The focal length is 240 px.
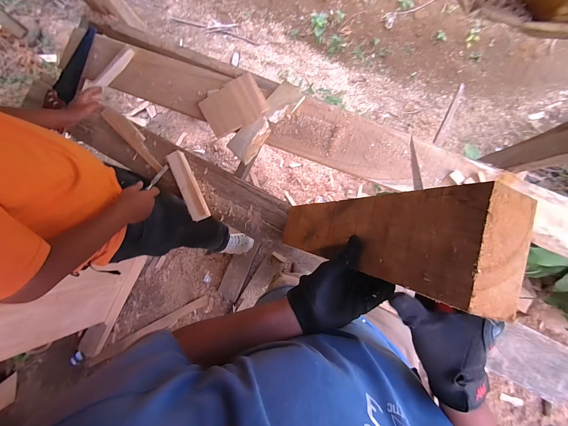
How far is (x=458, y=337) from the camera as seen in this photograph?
0.857ft

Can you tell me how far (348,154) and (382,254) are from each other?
0.52 meters

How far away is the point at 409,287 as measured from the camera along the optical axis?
0.898ft

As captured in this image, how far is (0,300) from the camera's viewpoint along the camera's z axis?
0.41 meters

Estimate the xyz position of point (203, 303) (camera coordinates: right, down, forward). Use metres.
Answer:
(-0.475, 0.534, 1.440)

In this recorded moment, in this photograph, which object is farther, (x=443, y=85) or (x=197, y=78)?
(x=443, y=85)

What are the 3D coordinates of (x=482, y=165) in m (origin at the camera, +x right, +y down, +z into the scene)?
(0.605, -0.145, 0.748)

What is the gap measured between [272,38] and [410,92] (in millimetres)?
1243

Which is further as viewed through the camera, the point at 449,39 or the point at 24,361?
the point at 449,39

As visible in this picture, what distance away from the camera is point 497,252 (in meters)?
0.22

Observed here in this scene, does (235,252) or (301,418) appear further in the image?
(235,252)

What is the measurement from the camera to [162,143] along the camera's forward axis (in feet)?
2.79

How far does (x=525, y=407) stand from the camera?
1227 millimetres

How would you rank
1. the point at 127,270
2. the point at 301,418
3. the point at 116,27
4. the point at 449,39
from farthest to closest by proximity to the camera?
the point at 449,39 → the point at 127,270 → the point at 116,27 → the point at 301,418

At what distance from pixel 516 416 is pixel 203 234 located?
5.781ft

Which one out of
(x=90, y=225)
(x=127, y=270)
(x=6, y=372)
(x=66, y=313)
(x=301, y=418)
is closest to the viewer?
(x=301, y=418)

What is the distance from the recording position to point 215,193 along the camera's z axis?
818 mm

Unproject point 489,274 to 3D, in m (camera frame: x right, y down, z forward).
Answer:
(0.180, 0.054, 0.215)

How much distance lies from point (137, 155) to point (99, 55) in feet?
1.41

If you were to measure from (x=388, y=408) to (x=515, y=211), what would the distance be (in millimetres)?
229

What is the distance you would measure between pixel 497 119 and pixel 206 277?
2.54 m

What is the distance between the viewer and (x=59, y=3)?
1.76 m

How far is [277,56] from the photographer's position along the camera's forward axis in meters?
2.07
